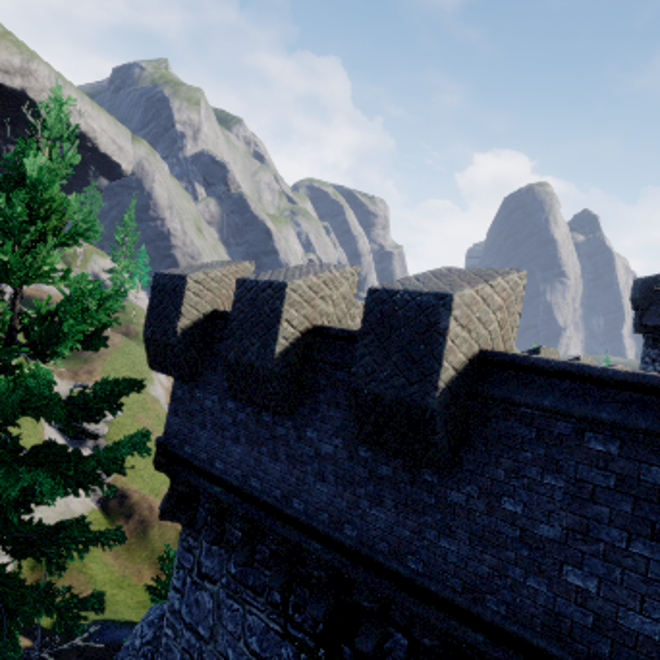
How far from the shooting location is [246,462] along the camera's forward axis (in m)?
9.58

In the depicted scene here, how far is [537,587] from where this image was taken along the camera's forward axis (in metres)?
5.47

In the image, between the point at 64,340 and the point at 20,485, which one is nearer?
the point at 20,485

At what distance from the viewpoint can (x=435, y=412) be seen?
20.2 feet

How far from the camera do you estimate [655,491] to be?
4.75 m

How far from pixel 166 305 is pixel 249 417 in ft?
9.43

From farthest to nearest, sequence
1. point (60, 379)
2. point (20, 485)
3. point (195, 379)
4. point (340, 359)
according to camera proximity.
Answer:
point (60, 379)
point (195, 379)
point (20, 485)
point (340, 359)

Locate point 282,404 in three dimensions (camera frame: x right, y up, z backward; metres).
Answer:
(-0.59, -1.03, -8.66)

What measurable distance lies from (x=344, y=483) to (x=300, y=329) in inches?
87.7

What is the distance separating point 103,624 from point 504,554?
36646 millimetres

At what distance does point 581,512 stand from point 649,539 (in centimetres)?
63

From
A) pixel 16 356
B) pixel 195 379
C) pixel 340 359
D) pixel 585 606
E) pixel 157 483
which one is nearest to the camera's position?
pixel 585 606

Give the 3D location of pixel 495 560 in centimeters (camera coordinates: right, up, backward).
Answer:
(164, -227, -587)

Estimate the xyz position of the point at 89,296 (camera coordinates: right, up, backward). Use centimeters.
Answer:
(-364, 51, -1025)

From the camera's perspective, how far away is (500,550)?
5.84 meters

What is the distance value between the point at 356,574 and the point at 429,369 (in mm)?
2906

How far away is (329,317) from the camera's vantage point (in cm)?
900

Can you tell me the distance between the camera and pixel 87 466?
423 inches

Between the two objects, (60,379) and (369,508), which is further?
(60,379)

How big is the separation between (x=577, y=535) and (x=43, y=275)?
9.19 m

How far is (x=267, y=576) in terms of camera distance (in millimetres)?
9569

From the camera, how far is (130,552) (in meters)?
47.6

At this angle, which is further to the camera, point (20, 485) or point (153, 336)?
point (153, 336)
